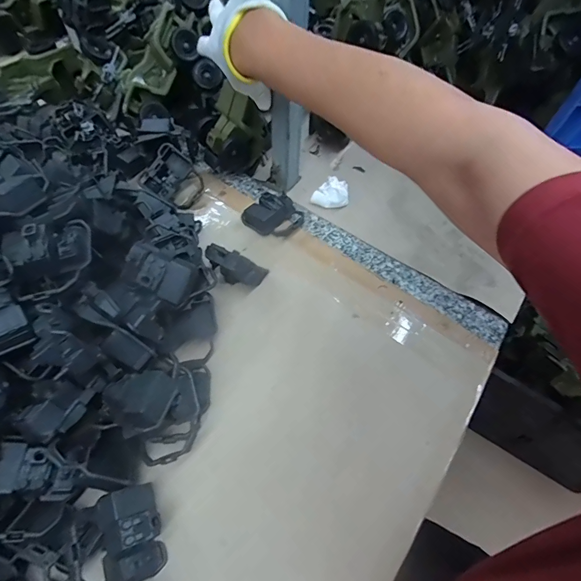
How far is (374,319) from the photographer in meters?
0.43

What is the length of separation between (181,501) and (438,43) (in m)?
0.76

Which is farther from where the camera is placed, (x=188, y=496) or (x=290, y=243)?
(x=290, y=243)

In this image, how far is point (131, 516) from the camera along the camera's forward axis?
0.29 m

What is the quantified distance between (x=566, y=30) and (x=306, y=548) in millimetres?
675

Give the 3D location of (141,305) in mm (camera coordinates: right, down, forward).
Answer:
(-137, 14, 335)

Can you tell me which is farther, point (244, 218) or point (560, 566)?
point (244, 218)

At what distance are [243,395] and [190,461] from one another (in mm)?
80

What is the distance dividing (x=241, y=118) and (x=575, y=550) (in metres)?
0.52

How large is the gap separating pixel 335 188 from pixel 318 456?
14.10 inches

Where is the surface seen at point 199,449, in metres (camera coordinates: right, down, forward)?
(-0.089, 0.155, 0.355)

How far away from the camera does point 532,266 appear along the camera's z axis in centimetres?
20.8

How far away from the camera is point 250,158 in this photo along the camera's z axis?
54.2 cm

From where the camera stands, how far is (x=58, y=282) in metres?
0.33

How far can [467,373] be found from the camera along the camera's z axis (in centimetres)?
40.7

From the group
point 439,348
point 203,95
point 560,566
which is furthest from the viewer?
point 203,95

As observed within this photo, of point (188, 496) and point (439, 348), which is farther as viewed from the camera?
point (439, 348)

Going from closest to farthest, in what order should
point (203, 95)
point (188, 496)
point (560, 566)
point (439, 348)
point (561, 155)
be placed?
point (560, 566) < point (561, 155) < point (188, 496) < point (439, 348) < point (203, 95)

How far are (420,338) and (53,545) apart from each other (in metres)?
0.39

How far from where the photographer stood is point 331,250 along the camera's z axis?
49.2 cm

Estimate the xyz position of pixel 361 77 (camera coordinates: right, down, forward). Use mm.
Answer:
(54, -161, 277)

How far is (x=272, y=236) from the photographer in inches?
19.25

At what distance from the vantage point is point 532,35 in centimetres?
47.4
